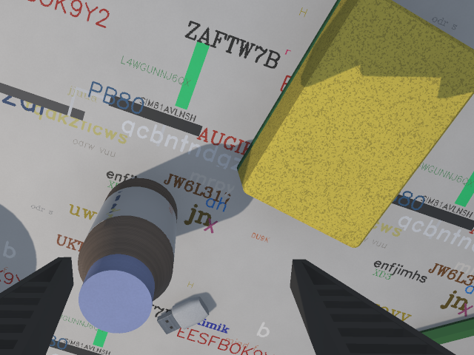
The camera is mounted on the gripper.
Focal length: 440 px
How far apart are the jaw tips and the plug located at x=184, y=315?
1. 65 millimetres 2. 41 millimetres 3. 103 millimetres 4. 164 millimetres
4. 164 millimetres
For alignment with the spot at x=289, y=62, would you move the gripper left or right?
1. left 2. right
2. right
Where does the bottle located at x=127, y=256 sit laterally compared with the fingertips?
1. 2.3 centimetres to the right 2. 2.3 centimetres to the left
2. 2.3 centimetres to the left
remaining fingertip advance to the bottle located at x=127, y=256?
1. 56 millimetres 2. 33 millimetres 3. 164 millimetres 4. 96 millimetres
1. 56 millimetres
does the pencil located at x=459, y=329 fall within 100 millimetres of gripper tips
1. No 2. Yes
1. No
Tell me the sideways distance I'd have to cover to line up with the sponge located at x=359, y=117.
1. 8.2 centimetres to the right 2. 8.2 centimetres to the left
1. 8.2 centimetres to the right
